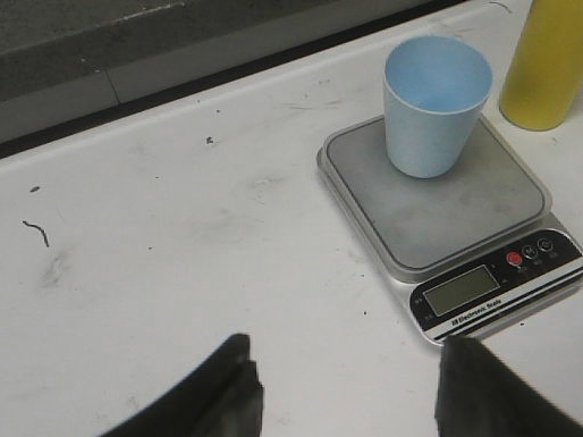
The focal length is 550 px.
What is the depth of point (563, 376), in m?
0.395
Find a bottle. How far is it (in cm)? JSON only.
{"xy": [565, 31], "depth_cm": 42.7}
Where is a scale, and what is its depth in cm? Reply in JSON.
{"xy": [472, 249], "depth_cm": 40.6}
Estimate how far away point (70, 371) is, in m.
0.384
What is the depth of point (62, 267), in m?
0.426
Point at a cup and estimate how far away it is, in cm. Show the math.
Pixel: (437, 82)
Opposite edges: (437, 36), (437, 175)
Size in the image = 175 - 36 = 139 px
Physical size ~ 9.8 cm
Depth = focal length * physical size / size in the image = 550 * 9.8 / 139 = 38.8 cm
